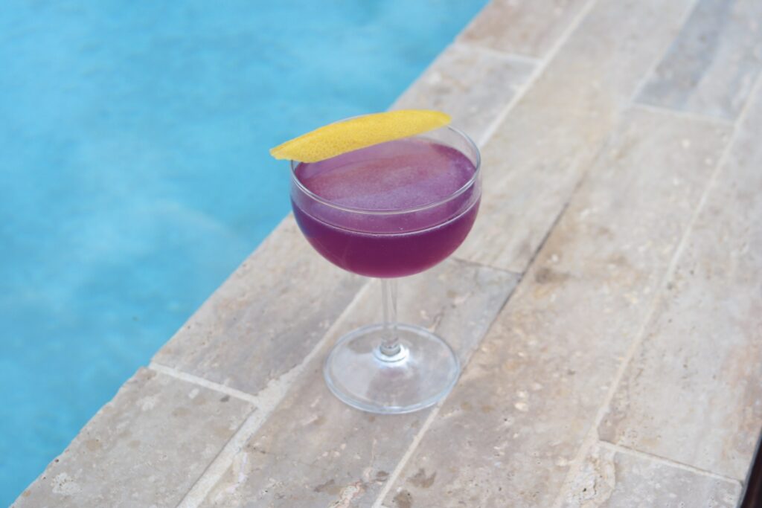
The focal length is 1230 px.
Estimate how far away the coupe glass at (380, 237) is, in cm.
69.2
